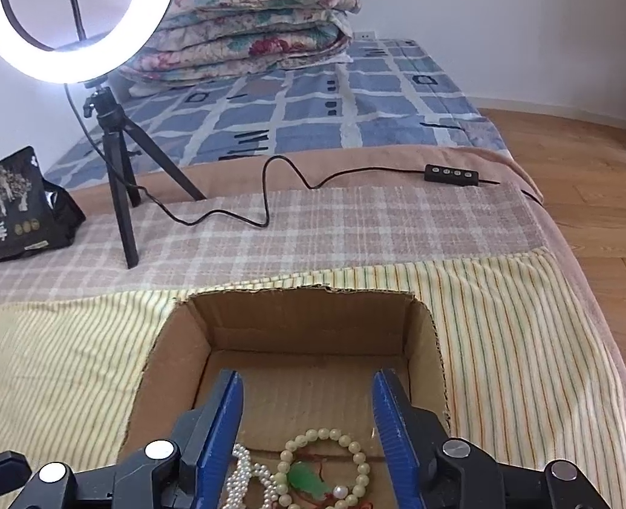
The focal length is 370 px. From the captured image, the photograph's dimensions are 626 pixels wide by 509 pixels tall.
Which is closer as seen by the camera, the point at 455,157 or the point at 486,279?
the point at 486,279

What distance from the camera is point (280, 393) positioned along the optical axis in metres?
0.25

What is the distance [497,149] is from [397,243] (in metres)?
0.32

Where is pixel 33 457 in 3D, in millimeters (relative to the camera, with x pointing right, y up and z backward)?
(-240, -168, -215)

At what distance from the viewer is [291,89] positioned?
2.728 ft

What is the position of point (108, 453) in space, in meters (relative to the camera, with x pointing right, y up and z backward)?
(-0.157, -0.149, -0.223)

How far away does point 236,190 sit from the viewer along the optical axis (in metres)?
0.47

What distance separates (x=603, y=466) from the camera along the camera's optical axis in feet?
0.55

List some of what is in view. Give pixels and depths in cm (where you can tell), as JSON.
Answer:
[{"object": "folded quilt", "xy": [254, 22], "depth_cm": 89.2}, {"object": "bracelet", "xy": [324, 470]}, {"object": "black snack bag", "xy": [6, 210], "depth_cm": 40.2}]

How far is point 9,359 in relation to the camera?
0.974ft

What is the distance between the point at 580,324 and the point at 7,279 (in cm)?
68.6

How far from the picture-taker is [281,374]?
0.851 feet

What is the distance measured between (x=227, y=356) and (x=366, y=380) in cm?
10.7

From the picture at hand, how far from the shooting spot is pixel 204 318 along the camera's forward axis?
0.26m

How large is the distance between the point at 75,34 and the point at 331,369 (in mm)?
407

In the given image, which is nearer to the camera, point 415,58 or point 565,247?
point 565,247

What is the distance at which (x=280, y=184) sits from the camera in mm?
468

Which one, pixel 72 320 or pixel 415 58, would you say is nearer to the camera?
pixel 72 320
